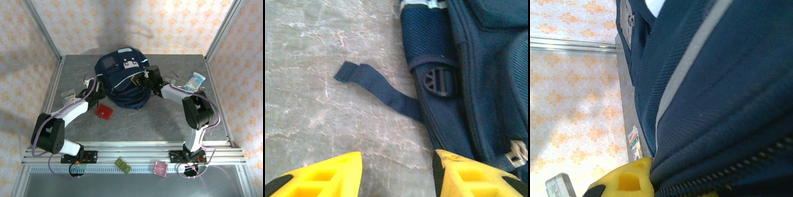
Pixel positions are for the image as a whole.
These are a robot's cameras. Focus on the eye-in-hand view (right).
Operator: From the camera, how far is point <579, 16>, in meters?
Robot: It's 0.512m away.
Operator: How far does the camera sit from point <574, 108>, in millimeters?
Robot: The depth is 625mm.
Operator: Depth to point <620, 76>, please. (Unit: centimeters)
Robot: 62.6cm from the camera.
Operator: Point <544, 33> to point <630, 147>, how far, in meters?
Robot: I get 0.471m.
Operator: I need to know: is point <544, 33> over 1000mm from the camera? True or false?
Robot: False
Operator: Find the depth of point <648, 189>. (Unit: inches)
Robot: 2.4in.
